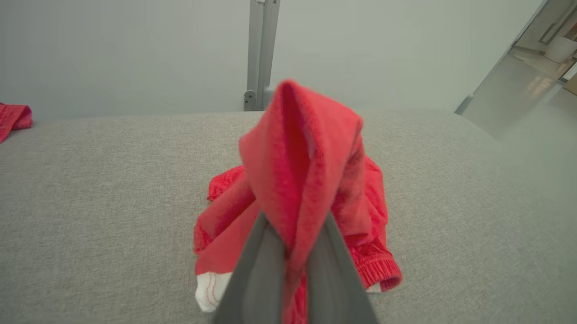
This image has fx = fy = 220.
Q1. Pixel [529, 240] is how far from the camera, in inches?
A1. About 10.5 in.

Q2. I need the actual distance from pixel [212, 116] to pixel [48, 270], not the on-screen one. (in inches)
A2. About 10.1 in.

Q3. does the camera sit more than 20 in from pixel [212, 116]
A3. No.

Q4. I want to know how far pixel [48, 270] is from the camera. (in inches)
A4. About 6.2 in.

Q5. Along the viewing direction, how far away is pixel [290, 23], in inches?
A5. About 22.5 in.

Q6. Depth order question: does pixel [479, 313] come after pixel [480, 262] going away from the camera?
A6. No.

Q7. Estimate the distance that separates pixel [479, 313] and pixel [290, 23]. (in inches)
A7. About 25.4 in.

